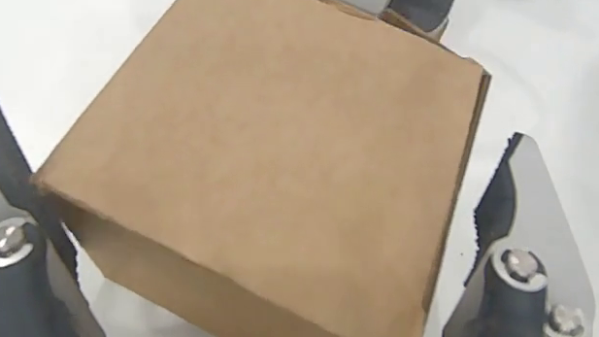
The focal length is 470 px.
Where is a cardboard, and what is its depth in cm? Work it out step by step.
Location: (265, 171)
Edges: (131, 55), (436, 274)
Apparent span = √((436 − 131)² + (274 − 55)²) = 375 px
Real span ≈ 8.8 cm
Distance from the camera = focal length × real span / apparent span = 470 × 8.8 / 375 = 11.0 cm
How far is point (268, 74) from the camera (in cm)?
12.0
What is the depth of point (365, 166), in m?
0.108
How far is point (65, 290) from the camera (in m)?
0.081
